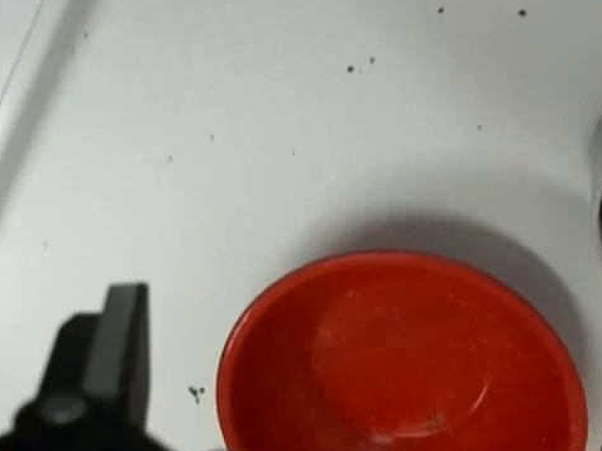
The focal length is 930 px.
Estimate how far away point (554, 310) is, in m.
0.45
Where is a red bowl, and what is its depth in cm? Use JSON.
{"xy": [400, 373], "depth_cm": 47.1}
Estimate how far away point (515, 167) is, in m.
0.42
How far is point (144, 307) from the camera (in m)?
0.16
